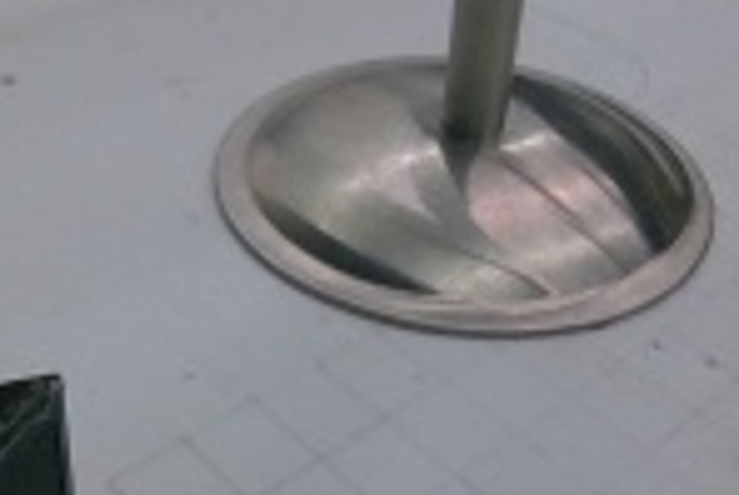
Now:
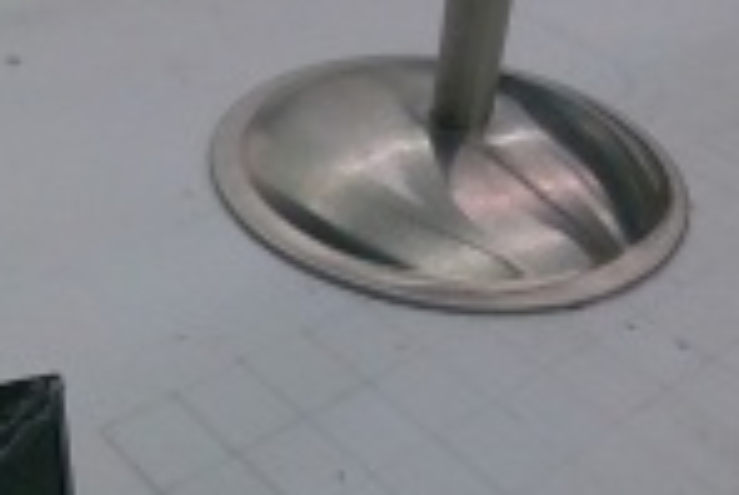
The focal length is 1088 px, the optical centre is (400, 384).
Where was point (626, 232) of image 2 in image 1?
[649, 242]
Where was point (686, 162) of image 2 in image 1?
[708, 162]
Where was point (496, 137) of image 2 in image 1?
[511, 144]
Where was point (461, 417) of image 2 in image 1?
[484, 453]
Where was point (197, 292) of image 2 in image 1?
[204, 325]
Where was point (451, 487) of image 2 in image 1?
out of view
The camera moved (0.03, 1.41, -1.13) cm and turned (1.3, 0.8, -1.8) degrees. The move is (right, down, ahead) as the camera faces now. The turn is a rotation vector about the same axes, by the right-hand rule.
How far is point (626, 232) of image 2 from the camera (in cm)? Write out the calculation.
Match in image 1: (649, 242)
Lens distortion: small
Corrected for the turn = (649, 242) rotated by (-1.3, -0.8, 1.8) degrees = (636, 275)
Parallax in y = 275 - 232 = 43 px
Pixels from centre = 275 - 384 = -109 px
Depth = (focal length * move down - pixels from centre * move ahead) / parallax = (1088 * 1.41 - (-109) * (-1.13)) / 43 = (1534.08 - 123.17) / 43 = 1410.91 / 43 = 32.8 cm
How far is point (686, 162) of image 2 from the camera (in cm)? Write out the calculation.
Match in image 1: (708, 162)
Lens distortion: small
Corrected for the turn = (708, 162) rotated by (-1.3, -0.8, 1.8) degrees = (697, 198)
Parallax in y = 198 - 162 = 36 px
Pixels from centre = 198 - 384 = -186 px
Depth = (focal length * move down - pixels from centre * move ahead) / parallax = (1088 * 1.41 - (-186) * (-1.13)) / 36 = (1534.08 - 210.18) / 36 = 1323.9 / 36 = 36.8 cm
